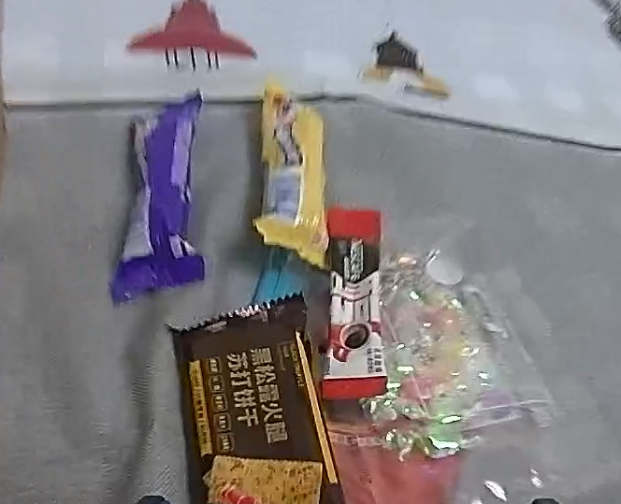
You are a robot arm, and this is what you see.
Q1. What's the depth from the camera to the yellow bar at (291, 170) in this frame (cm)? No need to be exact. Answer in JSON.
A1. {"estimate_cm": 31}

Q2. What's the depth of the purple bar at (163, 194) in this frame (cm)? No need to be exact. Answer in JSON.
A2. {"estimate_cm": 30}

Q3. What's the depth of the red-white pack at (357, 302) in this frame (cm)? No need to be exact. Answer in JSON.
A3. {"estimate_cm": 28}

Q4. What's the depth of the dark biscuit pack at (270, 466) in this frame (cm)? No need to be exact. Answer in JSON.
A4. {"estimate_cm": 22}

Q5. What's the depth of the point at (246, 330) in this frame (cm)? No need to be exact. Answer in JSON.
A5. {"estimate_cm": 25}

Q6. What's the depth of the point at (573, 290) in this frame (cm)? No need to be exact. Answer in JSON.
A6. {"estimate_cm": 34}

